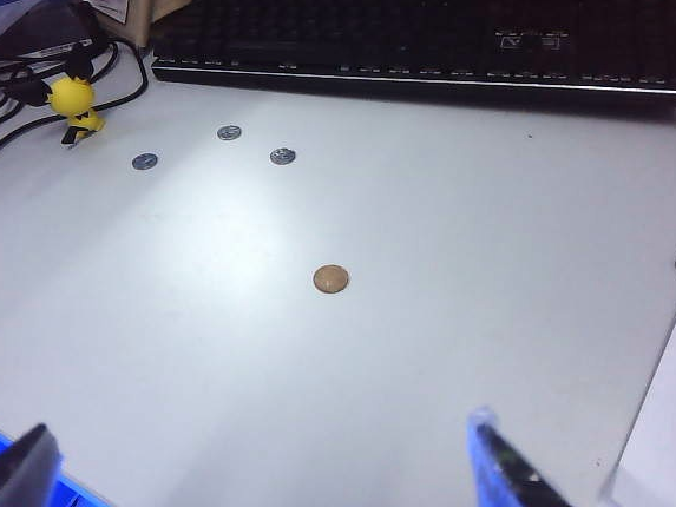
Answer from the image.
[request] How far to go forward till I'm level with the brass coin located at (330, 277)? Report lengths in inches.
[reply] about 7.2 inches
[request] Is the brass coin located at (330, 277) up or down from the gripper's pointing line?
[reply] down
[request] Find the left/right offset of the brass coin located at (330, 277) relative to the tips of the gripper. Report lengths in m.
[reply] 0.016 metres to the right
